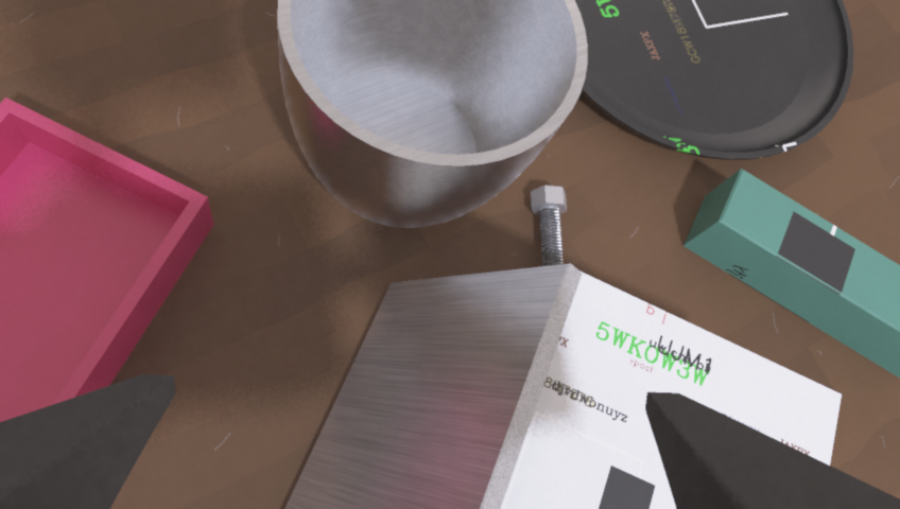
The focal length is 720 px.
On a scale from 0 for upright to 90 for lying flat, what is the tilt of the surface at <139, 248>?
about 90 deg
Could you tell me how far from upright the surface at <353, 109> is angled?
about 90 deg
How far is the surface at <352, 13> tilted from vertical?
about 8 deg
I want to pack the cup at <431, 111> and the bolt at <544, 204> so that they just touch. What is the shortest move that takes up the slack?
about 1.9 cm
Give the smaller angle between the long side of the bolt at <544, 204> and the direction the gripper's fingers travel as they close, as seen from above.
about 87 deg
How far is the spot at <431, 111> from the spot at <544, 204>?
about 5.7 cm
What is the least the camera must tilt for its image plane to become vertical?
about 66 deg
